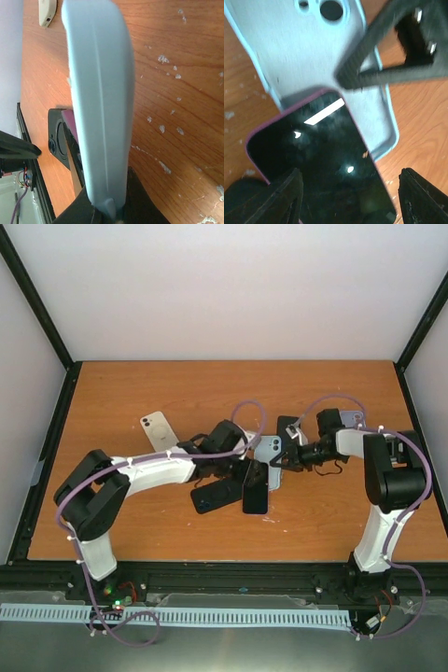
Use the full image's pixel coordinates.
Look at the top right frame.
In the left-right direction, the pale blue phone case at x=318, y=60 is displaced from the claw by 0.02 metres left.
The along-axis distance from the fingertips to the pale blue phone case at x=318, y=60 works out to 0.05 metres.
